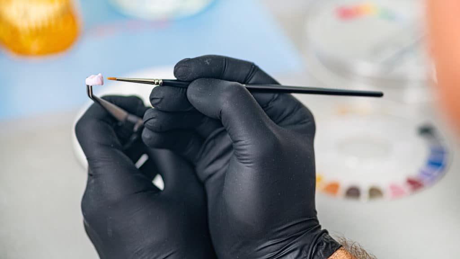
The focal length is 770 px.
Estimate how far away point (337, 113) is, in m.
0.75
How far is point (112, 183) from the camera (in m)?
0.52
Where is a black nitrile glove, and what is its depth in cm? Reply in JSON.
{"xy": [244, 158], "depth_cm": 49.6}
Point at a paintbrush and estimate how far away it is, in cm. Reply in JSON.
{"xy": [261, 87], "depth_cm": 52.4}
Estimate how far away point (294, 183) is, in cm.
51.1
